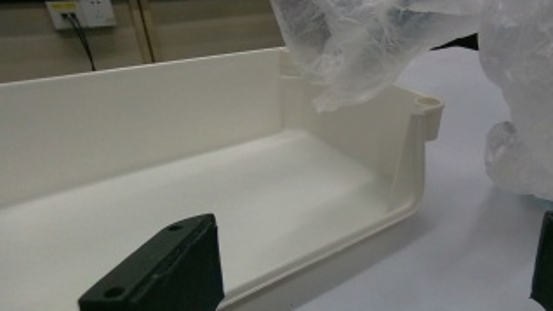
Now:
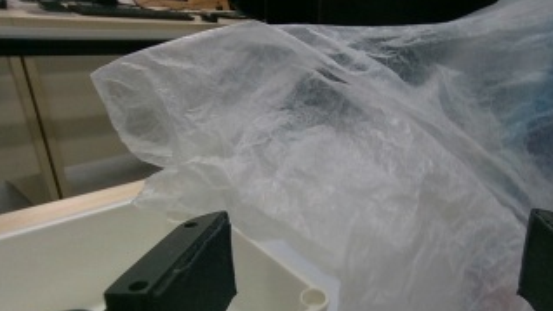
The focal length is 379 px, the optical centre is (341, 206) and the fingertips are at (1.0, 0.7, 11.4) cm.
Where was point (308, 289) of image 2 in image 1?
[422, 97]
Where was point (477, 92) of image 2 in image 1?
out of view
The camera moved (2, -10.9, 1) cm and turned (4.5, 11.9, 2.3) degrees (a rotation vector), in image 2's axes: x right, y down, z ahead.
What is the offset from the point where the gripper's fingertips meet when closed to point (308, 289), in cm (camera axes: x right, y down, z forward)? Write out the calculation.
In image 1: (422, 97)
Lens distortion: small
With the camera's turn undone = (422, 97) rotated by (-4.5, -11.9, -2.3) degrees = (338, 129)
Parallax in y = 129 - 289 = -160 px
Pixels from centre = 129 - 206 = -77 px
Depth = (focal length * move down - pixels from centre * move ahead) / parallax = (379 * (-10.9) - (-77) * 1) / (-160) = (-4131.1 - (-77)) / (-160) = -4054.1 / (-160) = 25.3 cm
Right of the camera = (x - centre x) * depth / focal length = (308 - 341) * 25.3 / 379 = -2.2 cm
Down from the camera = (y - centre y) * depth / focal length = (289 - 206) * 25.3 / 379 = 5.5 cm
Offset = (right, down, depth) - fingertips = (-2.2, 5.5, 25.3) - (1.0, 0.7, 11.4) = (-3.2, 4.8, 13.9) cm
Between the fingers? no
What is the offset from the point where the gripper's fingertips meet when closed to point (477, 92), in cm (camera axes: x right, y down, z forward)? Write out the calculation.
In image 1: out of view, so can't triangulate
Depth ≈ 15.5 cm
Right of the camera = (x - centre x) * depth / focal length = (477 - 341) * 15.5 / 379 = 5.6 cm
Down from the camera = (y - centre y) * depth / focal length = (92 - 206) * 15.5 / 379 = -4.7 cm
Offset = (right, down, depth) - fingertips = (5.6, -4.7, 15.5) - (1.0, 0.7, 11.4) = (4.6, -5.4, 4.1) cm
Between the fingers? no
